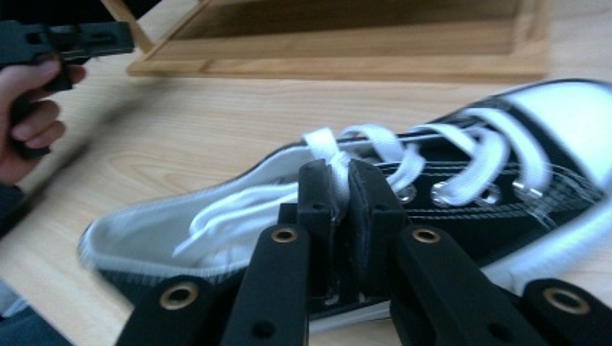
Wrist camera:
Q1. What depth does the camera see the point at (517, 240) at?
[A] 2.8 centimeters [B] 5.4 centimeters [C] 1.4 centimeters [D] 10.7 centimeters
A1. [D] 10.7 centimeters

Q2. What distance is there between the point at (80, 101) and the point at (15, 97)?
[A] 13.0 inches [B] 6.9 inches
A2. [B] 6.9 inches

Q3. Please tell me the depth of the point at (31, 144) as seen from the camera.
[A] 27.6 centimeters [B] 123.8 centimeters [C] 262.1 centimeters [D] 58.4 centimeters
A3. [A] 27.6 centimeters

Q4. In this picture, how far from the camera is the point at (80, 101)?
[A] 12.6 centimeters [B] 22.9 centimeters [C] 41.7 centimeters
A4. [C] 41.7 centimeters

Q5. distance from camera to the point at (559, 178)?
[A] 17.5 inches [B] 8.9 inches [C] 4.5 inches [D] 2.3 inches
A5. [C] 4.5 inches

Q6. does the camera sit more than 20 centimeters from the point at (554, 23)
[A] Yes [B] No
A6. [A] Yes

